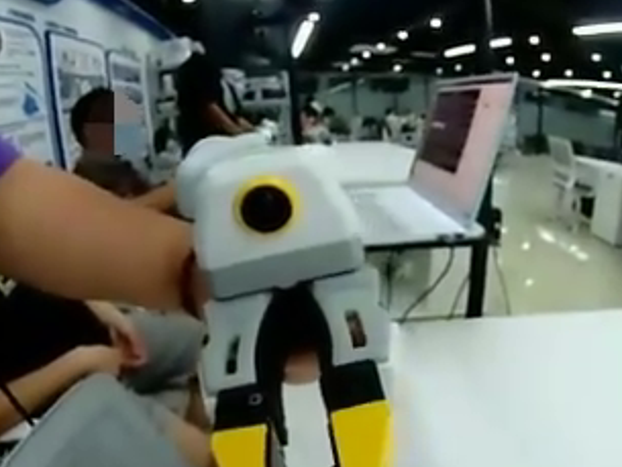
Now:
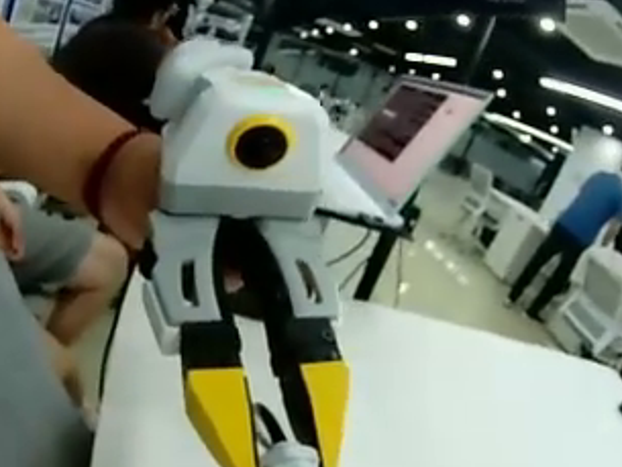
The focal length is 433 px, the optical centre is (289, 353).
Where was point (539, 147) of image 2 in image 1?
[602, 97]
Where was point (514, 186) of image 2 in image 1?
[596, 145]
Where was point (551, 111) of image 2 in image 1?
[597, 57]
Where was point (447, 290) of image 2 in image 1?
[569, 273]
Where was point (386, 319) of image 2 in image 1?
[492, 329]
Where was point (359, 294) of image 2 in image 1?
[471, 311]
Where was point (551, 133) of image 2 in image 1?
[606, 79]
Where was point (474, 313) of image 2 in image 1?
[597, 288]
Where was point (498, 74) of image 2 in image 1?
[534, 40]
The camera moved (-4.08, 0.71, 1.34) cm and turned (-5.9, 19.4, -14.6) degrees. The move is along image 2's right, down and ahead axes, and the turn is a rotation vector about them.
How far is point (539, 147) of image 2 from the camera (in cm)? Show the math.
In image 1: (602, 97)
Lens distortion: too large to triangulate
Estimated depth ≈ 481.0 cm
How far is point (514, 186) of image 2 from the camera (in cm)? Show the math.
In image 1: (596, 145)
Lens distortion: too large to triangulate
Estimated depth ≈ 512.0 cm
